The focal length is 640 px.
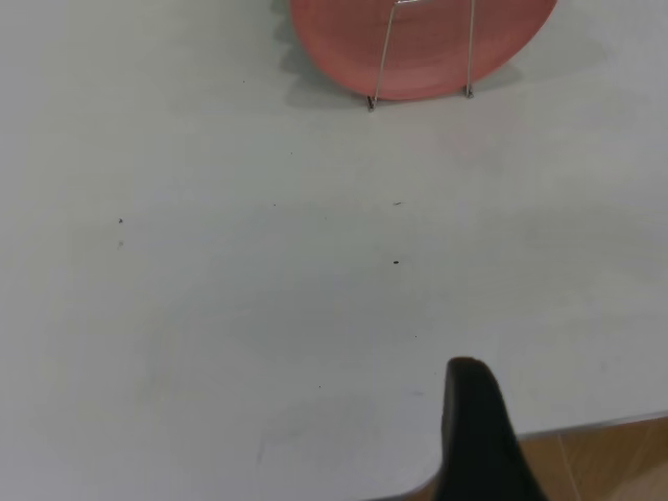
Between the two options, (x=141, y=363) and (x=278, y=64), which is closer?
(x=141, y=363)

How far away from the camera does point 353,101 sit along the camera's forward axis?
1.760 ft

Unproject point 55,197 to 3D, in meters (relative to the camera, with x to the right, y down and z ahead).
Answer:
(-0.221, -0.047, 0.499)

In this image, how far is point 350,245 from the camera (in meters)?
0.478

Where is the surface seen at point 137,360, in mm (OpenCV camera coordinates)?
(-140, 71, 441)

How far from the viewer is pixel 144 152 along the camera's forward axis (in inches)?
20.35

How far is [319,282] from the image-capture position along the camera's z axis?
46.5 centimetres

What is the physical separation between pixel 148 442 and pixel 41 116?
0.291 meters

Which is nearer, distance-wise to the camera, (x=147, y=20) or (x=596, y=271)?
(x=596, y=271)

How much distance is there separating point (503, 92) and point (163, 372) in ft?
1.151

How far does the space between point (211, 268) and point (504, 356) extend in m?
0.218

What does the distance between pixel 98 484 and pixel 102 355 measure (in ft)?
0.279

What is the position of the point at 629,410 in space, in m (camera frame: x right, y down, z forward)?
(0.189, 0.100, 0.422)

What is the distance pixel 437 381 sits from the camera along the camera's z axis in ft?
1.416

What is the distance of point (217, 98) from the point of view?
0.540 metres

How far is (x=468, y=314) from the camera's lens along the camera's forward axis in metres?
0.452

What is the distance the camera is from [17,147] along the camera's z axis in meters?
0.521

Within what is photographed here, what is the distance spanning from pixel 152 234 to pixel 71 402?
0.433 ft

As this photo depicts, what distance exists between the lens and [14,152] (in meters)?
0.518

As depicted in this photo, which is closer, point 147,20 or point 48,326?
point 48,326

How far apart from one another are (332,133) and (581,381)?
0.874 feet
